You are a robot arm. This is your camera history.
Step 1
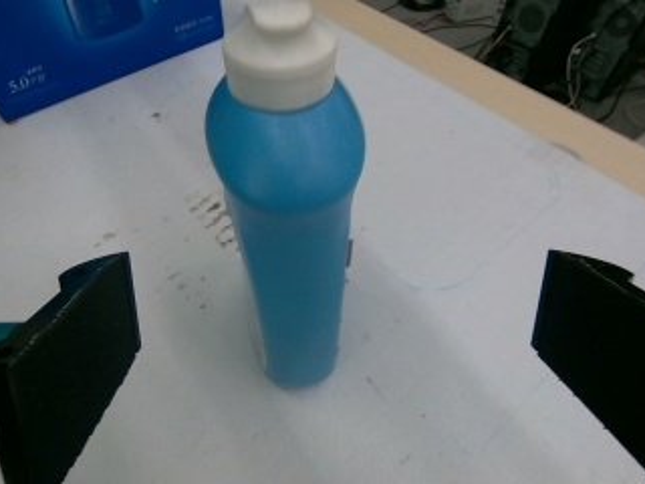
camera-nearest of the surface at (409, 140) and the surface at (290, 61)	The surface at (290, 61)
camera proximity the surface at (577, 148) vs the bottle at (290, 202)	The bottle at (290, 202)
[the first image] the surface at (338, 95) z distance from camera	128 millimetres
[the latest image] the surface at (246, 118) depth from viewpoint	120 millimetres
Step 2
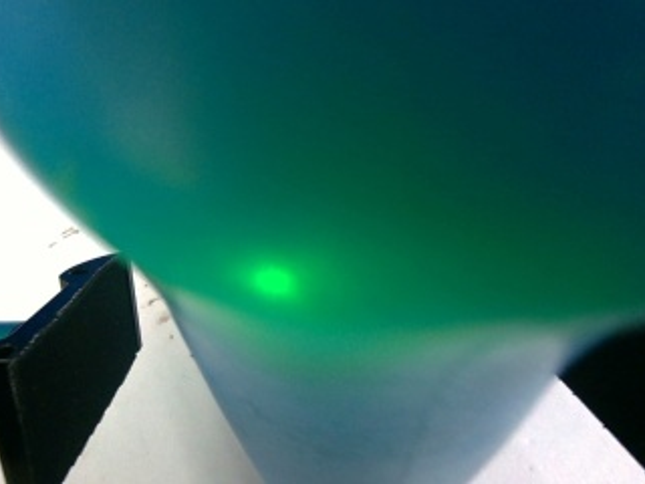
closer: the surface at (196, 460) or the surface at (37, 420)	The surface at (37, 420)
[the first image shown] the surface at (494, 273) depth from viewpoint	308 millimetres
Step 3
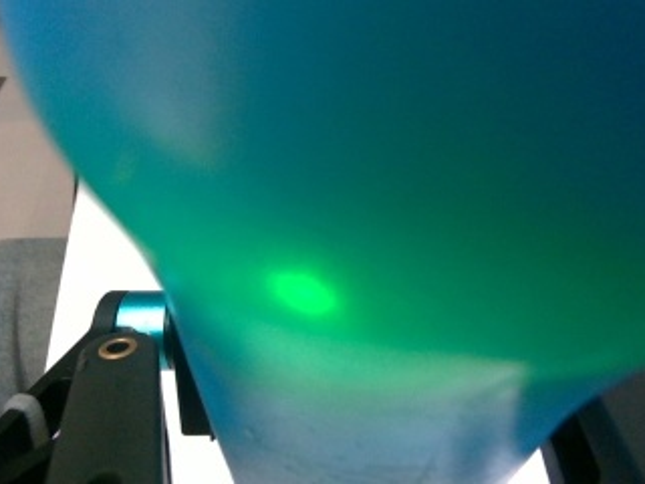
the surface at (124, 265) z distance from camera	252 millimetres
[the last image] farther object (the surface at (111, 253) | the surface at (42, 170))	The surface at (42, 170)
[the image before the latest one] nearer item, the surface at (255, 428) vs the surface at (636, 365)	The surface at (636, 365)
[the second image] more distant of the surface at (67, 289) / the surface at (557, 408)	The surface at (557, 408)
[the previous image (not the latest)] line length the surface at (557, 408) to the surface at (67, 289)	163 millimetres
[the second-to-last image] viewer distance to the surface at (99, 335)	79 millimetres
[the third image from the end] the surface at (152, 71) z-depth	448 millimetres
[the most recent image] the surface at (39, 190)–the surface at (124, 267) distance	1127 millimetres
